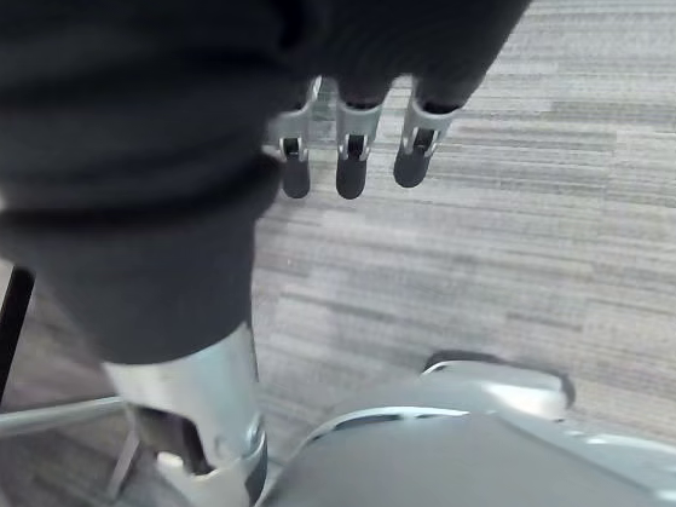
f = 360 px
What is the direct line distance between the surface at (333,286) and the surface at (559,88)?
1. 23 cm
2. 48 cm
3. 70 cm
4. 33 cm
-> 2
Give the depth of the surface at (234,490) relative to the camera.
1. 5 cm
2. 3 cm
3. 10 cm
-> 3
I need to know if the surface at (289,286) is closer than 120 cm to the camera.
1. No
2. Yes
-> 2
Is the surface at (454,484) in front of the surface at (460,253), as seen from the camera?
1. Yes
2. No
-> 1
Does the surface at (559,88) sit beyond the 27 cm mark from the camera?
1. No
2. Yes
-> 2
Is the surface at (577,150) in excess of 110 cm from the lens?
1. No
2. Yes
-> 1
